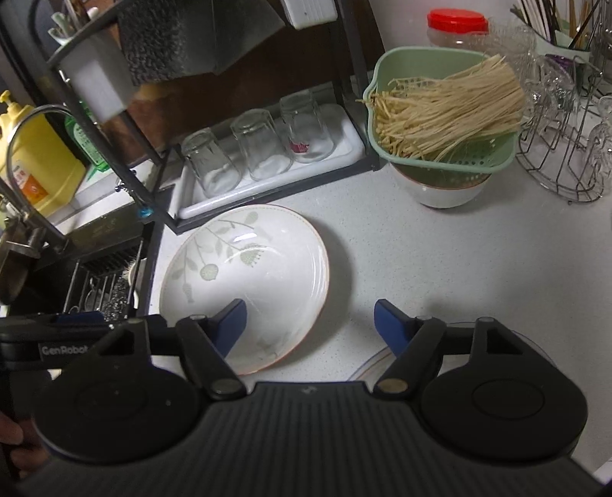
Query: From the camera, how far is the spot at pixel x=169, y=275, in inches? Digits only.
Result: 11.4
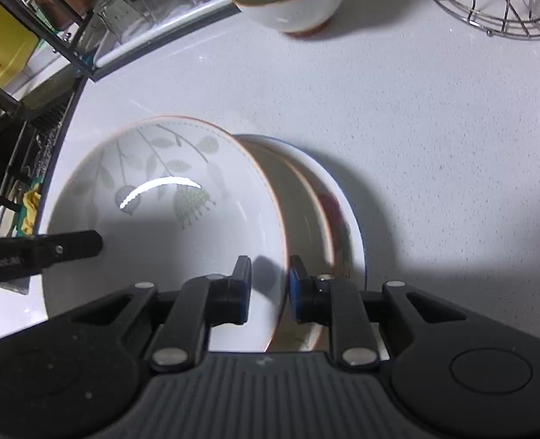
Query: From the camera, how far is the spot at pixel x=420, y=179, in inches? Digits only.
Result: 7.8
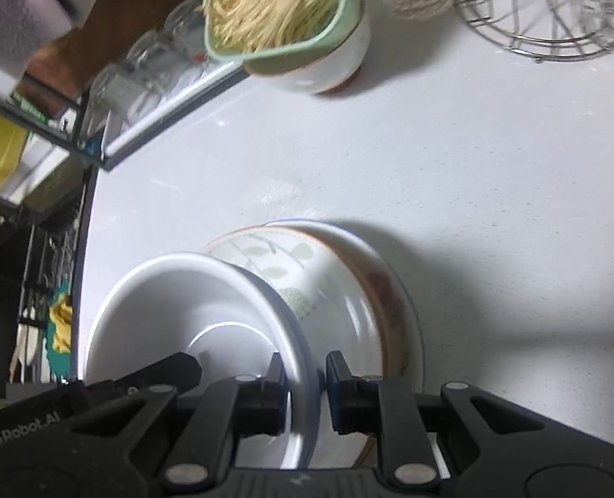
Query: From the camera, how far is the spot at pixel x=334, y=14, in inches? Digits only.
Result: 9.3
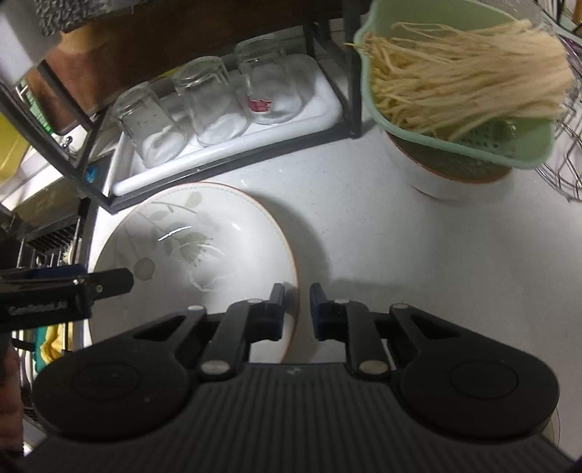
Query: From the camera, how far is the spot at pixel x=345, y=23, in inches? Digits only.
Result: 6.0
